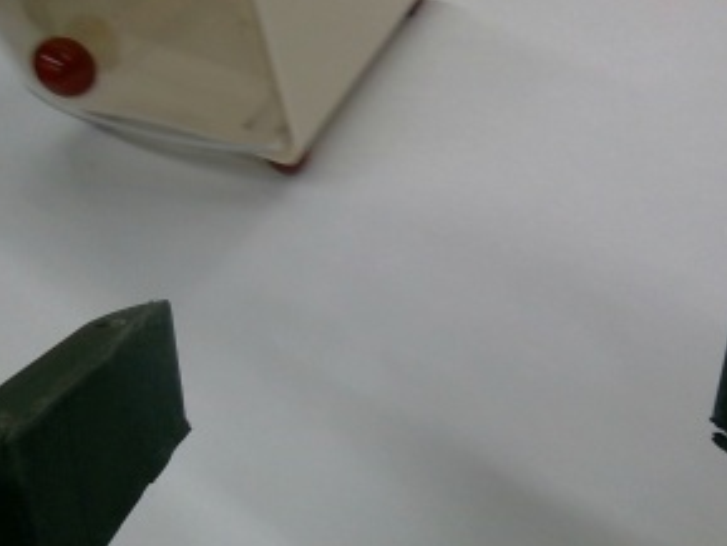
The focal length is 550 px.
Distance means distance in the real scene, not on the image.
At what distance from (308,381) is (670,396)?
0.098 meters

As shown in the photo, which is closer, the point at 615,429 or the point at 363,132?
the point at 615,429

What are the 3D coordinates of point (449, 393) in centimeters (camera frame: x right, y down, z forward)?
(2.4, 3.3, 14.8)

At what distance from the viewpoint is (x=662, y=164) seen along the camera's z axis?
0.615 feet

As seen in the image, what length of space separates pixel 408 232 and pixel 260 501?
9.5 centimetres

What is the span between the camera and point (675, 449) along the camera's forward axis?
0.425 ft

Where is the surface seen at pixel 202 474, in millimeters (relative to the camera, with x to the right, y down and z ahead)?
(-42, 53, 146)

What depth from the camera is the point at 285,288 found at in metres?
0.179

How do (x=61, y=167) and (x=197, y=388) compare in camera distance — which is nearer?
(x=197, y=388)

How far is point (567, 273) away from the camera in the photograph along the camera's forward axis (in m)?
0.166

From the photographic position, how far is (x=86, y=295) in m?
0.189

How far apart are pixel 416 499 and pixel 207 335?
0.266ft

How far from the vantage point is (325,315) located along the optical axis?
0.170 metres

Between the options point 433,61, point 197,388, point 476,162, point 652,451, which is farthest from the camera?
point 433,61

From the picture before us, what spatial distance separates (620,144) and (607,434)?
0.113 meters

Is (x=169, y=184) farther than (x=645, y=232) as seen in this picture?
Yes

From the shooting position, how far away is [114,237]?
0.204m

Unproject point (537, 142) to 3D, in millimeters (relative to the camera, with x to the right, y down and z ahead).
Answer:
(66, -49, 204)

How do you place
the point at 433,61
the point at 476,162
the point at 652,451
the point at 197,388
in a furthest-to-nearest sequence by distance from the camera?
the point at 433,61
the point at 476,162
the point at 197,388
the point at 652,451

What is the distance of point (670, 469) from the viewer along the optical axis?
12.7cm

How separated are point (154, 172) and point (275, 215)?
2.35 inches

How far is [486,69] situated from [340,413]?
0.164 metres

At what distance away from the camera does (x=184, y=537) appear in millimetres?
136
